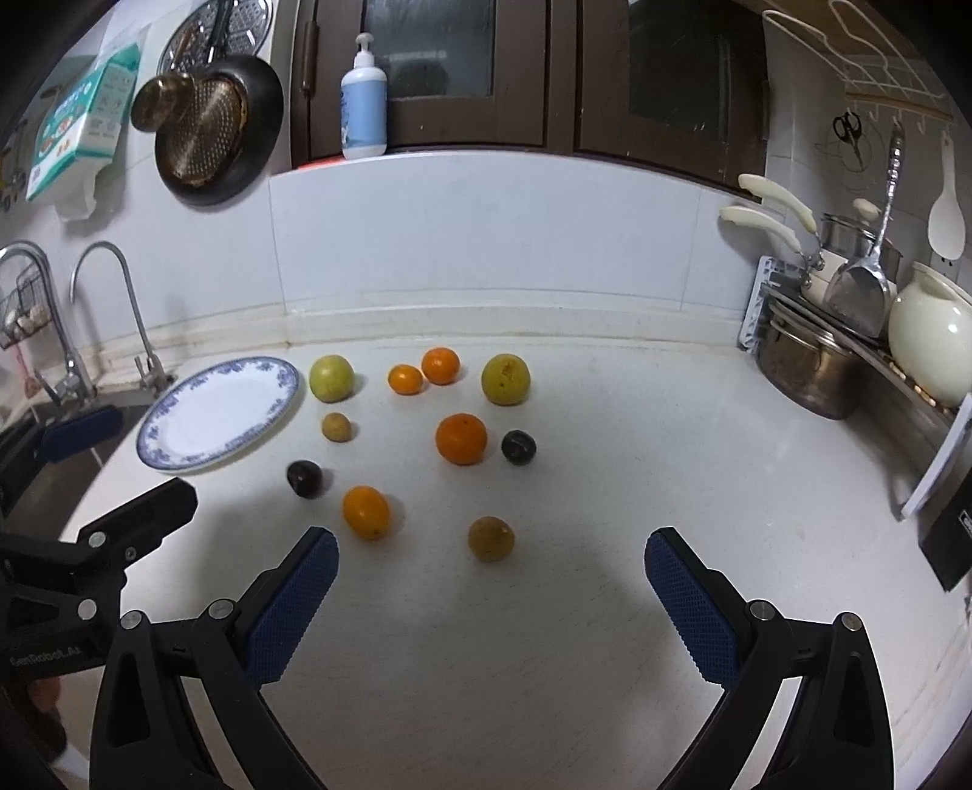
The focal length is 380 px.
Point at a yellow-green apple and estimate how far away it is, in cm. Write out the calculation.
Position in the image: (505, 379)
Edges: (506, 353), (506, 406)
Apparent size = 406 − 353 = 53 px
Actual size ≈ 5.0 cm
Depth = focal length × actual size / apparent size = 380 × 5.0 / 53 = 35.8 cm
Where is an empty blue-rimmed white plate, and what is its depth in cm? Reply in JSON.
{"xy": [219, 414], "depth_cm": 33.8}
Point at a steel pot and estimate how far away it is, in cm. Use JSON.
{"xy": [811, 370], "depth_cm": 36.4}
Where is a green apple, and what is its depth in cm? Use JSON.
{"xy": [331, 377], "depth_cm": 34.7}
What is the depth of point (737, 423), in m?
0.356
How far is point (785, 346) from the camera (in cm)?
39.2
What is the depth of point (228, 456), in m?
0.290
